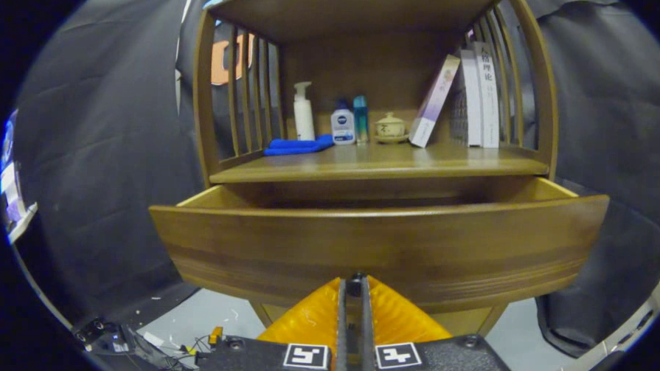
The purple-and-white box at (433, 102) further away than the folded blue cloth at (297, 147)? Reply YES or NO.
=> NO.
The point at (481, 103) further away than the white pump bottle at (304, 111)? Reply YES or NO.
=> NO.
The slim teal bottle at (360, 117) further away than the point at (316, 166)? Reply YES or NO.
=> YES.
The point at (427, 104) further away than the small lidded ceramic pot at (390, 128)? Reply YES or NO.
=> NO.
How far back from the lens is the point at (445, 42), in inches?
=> It's roughly 18.4 inches from the lens.
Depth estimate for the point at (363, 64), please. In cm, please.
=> Roughly 55.5 centimeters.
